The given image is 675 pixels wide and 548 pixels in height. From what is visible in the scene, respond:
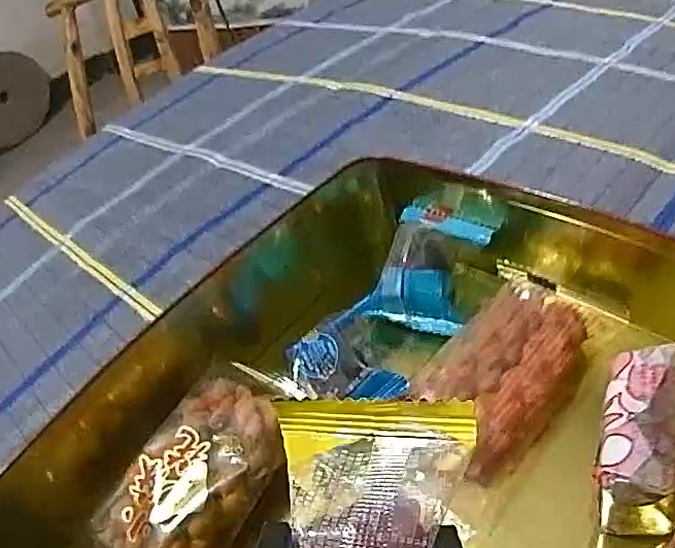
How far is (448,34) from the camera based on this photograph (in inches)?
19.46

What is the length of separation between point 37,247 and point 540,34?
1.312 ft

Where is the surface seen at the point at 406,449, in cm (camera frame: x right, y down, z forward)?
(1.3, 3.3, 11.7)

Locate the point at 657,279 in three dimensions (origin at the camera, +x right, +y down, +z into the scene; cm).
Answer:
(10.7, -0.1, 19.4)

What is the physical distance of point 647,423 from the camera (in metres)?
0.155

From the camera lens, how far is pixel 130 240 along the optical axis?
36.6cm

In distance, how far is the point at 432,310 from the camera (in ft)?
0.777

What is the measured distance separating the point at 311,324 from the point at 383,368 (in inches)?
1.97

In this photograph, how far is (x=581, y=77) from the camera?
0.385 metres

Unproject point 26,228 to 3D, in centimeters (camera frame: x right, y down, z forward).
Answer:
(-23.0, -4.1, 43.3)

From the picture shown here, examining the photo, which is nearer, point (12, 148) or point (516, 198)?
point (516, 198)

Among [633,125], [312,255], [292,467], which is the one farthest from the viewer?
[633,125]

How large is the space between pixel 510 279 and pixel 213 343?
0.114 m

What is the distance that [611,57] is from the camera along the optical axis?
40.3cm

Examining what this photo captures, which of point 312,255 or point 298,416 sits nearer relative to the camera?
point 298,416

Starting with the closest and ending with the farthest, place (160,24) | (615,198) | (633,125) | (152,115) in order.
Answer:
(615,198)
(633,125)
(152,115)
(160,24)

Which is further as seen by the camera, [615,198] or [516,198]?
[615,198]

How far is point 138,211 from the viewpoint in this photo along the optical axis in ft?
1.279

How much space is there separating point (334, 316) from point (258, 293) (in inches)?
1.22

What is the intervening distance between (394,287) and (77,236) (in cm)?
24.6

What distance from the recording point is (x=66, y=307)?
334 millimetres

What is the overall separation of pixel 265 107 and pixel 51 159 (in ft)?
7.586

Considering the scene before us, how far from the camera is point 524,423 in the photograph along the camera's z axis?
19.0cm
